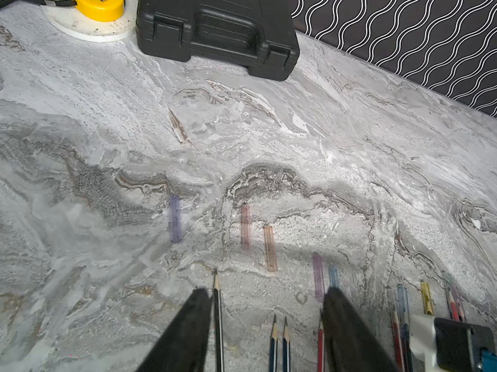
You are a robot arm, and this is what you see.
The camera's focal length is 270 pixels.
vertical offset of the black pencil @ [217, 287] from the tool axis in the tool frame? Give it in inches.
down by 5.4 in
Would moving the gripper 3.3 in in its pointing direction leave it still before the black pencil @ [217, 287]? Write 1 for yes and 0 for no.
1
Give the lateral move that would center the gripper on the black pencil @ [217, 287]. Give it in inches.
left by 2.0 in
